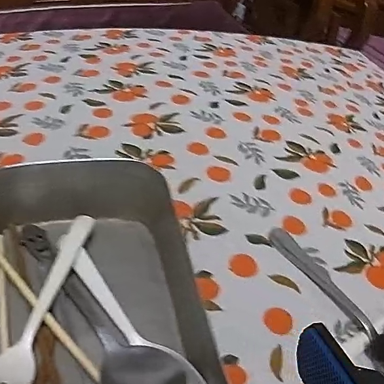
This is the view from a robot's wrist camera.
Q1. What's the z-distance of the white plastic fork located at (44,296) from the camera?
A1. 21.7 cm or so.

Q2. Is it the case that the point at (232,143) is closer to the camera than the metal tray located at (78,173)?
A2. no

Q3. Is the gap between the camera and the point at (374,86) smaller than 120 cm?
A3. yes

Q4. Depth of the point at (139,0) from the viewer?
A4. 116.7 cm.

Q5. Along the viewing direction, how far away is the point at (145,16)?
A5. The depth is 104.6 cm.

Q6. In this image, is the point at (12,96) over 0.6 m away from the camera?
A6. no

